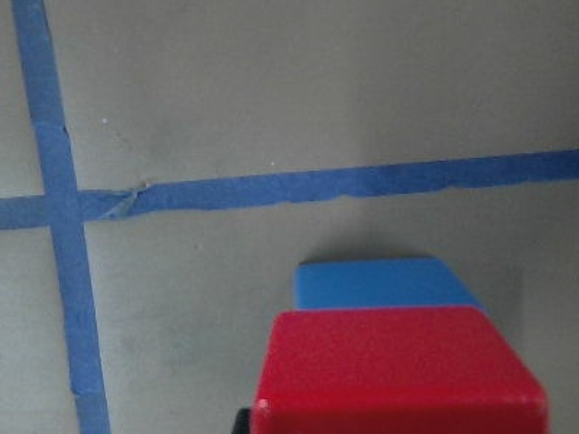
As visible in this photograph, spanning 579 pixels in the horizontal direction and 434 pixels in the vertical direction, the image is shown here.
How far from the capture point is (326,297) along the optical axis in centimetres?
18.7

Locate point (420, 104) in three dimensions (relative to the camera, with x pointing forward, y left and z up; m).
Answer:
(0.206, -0.041, 0.035)

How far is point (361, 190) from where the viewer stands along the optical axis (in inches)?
8.31

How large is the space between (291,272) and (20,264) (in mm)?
84

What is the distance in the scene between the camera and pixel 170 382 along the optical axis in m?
0.224

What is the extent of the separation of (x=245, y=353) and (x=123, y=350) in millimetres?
39

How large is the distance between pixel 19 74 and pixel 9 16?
1.7cm

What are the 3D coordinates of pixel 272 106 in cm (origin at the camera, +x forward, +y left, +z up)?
(20.5, 0.5, 3.4)

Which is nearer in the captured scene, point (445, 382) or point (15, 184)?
point (445, 382)

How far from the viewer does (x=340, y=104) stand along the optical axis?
0.673ft

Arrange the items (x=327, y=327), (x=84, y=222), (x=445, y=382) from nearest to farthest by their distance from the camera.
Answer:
(x=445, y=382) < (x=327, y=327) < (x=84, y=222)

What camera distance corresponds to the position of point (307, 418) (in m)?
0.116

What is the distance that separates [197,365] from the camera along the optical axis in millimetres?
223

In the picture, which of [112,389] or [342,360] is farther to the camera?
[112,389]

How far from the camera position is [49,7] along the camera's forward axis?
0.198 m

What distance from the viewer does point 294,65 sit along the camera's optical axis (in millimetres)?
203

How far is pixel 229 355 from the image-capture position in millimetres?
222

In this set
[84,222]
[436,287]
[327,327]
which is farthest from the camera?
[84,222]

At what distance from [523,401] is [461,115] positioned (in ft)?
0.364

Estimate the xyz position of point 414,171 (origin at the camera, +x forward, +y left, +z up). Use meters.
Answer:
(0.210, -0.039, 0.014)

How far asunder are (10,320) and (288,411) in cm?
13.4

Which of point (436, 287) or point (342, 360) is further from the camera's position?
point (436, 287)

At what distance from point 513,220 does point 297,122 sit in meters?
0.077
